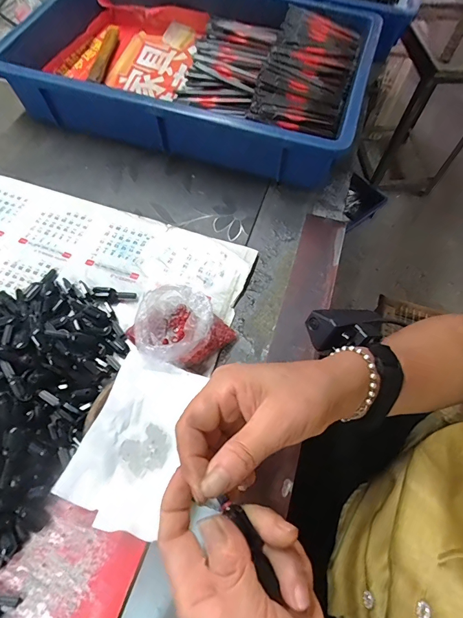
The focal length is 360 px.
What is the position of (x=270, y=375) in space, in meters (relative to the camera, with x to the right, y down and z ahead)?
(0.026, 0.043, 0.237)

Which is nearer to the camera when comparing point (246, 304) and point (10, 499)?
point (10, 499)

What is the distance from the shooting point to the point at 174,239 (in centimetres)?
41.3

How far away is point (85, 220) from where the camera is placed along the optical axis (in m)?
0.426

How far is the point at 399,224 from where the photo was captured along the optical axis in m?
1.274

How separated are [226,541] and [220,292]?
0.237 m

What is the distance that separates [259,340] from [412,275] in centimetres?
101.1

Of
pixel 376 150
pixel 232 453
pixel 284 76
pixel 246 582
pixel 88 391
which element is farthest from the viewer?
pixel 376 150

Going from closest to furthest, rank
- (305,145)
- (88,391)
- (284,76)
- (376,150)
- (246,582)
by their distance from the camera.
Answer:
(246,582) → (88,391) → (305,145) → (284,76) → (376,150)

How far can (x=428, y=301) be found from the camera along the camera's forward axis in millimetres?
1146

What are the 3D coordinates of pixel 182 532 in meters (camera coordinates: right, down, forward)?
(-0.029, 0.136, 0.223)

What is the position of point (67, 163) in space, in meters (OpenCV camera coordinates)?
(-0.206, -0.184, 0.469)

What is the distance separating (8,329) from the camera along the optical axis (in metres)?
0.338

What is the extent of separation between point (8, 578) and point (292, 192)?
0.454 m

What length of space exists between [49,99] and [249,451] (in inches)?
18.67

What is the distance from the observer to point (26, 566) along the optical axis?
0.278 m

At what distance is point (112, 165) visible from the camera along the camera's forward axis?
468 mm

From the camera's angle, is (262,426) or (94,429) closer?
(262,426)

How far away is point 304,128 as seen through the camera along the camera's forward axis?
1.338 feet

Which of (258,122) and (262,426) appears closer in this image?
(262,426)

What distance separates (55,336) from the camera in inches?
13.01

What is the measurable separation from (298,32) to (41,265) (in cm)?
44.7

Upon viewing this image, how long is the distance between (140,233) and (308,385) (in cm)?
27.4
